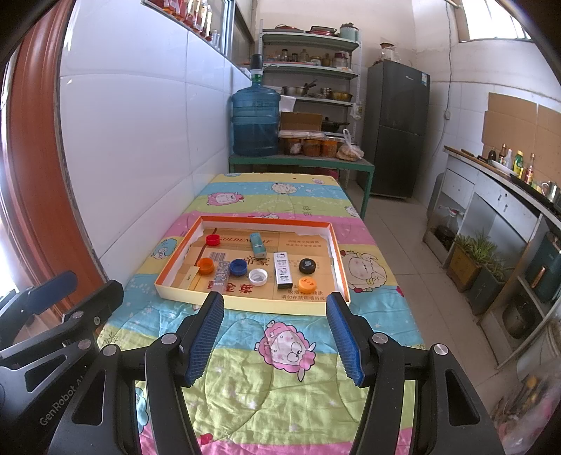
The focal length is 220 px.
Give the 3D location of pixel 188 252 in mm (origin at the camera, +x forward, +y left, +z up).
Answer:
(408, 176, -26)

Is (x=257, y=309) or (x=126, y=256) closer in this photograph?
(x=257, y=309)

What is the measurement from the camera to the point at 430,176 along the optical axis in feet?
5.956

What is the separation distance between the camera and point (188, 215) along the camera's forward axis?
0.552 m

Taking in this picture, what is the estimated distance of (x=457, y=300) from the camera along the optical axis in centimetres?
90.6

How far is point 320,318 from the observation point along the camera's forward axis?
297mm

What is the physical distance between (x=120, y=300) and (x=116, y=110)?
0.347m

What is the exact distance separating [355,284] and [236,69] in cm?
133.0

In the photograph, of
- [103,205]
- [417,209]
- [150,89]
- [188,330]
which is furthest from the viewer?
[417,209]

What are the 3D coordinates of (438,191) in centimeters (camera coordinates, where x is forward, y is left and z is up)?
(134.5, -129.1, 38.7)

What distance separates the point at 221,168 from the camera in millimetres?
958

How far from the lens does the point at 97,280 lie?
10.35 inches

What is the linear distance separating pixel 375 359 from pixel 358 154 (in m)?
1.226

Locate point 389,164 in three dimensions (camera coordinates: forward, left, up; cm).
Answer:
(188.7, -113.8, 76.0)

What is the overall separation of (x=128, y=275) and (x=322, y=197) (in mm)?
589

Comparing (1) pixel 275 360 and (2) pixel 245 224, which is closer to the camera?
(1) pixel 275 360

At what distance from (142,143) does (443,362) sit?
521 mm

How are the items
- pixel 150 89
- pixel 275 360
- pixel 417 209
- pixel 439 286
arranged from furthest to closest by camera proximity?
pixel 417 209 > pixel 439 286 > pixel 150 89 > pixel 275 360

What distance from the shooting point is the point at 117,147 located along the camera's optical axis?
0.282m

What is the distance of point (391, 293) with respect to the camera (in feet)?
1.104

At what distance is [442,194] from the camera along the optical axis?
1.179 m

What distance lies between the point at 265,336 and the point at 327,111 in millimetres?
2391

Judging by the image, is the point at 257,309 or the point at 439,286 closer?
the point at 257,309
